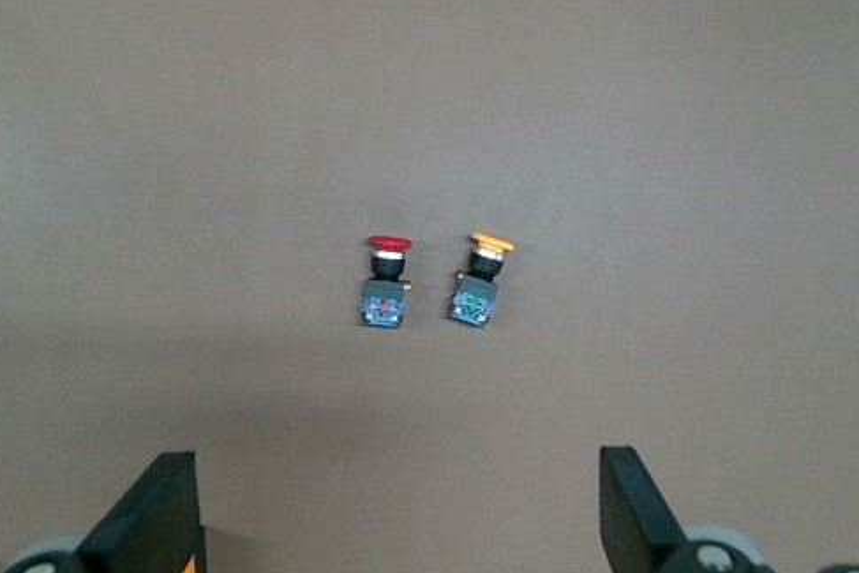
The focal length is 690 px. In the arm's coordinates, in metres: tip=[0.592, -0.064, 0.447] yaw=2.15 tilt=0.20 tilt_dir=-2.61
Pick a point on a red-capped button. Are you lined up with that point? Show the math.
Red-capped button: pixel (387, 244)
Spot straight below the gripper: (423, 320)
Offset right in the image ≈ -0.030 m
Offset up in the image ≈ 0.067 m
Image right, in the arm's axes = (cos(yaw), sin(yaw)) = (cos(2.15), sin(2.15)) = (-0.547, 0.837)
Image up, in the arm's axes = (-sin(yaw), cos(yaw)) = (-0.837, -0.547)
Move = offset right × image right + offset up × image up = -0.030 × (-0.547, 0.837) + 0.067 × (-0.837, -0.547) = (-0.040, -0.062) m
Goal = tip + move = (0.592, -0.064) + (-0.040, -0.062) = (0.552, -0.126) m
Distance to move = √((-0.040)² + (-0.062)²) = 0.074 m
Lined up (within 0.02 m)? 0.074 ≥ 0.02, so no
